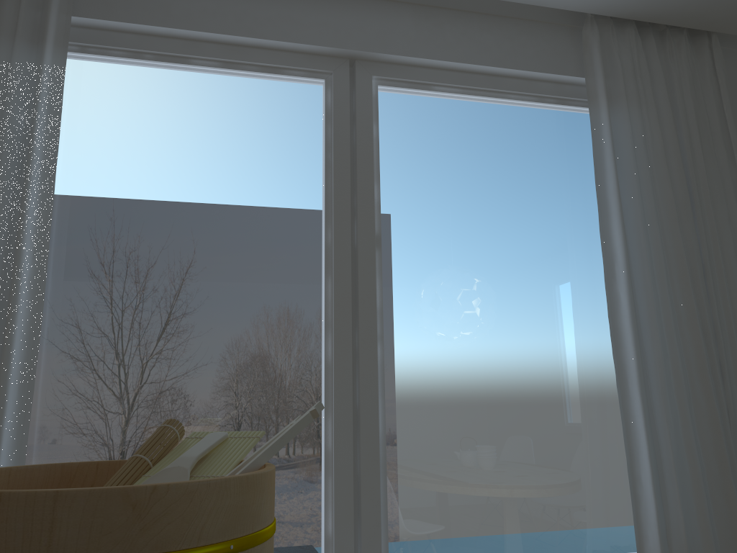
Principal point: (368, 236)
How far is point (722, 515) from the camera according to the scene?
2.14 m

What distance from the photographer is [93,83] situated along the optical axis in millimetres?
2230

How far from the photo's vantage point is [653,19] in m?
2.67

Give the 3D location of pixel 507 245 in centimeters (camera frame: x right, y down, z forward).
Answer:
(54, 4, 246)

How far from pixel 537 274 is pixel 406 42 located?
1.04m

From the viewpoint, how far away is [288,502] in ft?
6.66

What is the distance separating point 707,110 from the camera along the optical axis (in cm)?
270

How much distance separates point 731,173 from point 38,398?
2702mm

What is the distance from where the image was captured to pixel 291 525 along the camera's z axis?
2.01m

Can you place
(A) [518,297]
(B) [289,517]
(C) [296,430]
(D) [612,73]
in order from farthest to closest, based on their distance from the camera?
(D) [612,73] > (A) [518,297] > (B) [289,517] > (C) [296,430]

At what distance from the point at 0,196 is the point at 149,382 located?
0.72 m

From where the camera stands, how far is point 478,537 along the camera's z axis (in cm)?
215

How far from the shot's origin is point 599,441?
7.68ft

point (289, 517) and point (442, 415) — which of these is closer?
point (289, 517)

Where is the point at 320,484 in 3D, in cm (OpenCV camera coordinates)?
(-16, 81, 207)

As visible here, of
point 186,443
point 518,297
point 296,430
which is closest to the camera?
point 296,430

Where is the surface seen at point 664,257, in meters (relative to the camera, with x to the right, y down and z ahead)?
(1.12, 0.08, 2.40)

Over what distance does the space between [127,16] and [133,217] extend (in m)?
0.71

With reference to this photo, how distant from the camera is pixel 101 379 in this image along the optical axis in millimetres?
1991

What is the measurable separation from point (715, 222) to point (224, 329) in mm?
1945

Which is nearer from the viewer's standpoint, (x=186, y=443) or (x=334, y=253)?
(x=186, y=443)

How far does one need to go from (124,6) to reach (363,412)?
5.34ft

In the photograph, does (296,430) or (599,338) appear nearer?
(296,430)
